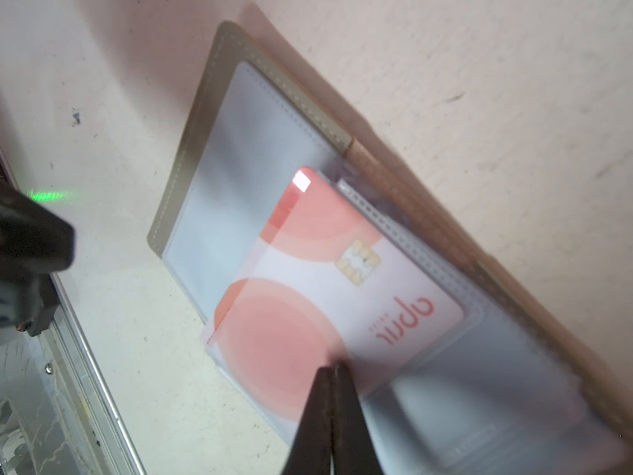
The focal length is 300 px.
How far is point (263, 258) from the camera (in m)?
0.093
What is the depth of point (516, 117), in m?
0.066
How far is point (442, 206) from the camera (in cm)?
7.8
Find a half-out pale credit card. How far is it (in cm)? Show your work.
Position in the image: (327, 297)
Edges: (250, 254), (387, 381)
Size in pixels = sqrt((387 - 250)^2 + (381 - 254)^2) = 187 px
Physical size: about 5.3 cm
Depth = focal length * physical size / size in pixels = 300 * 5.3 / 187 = 8.5 cm
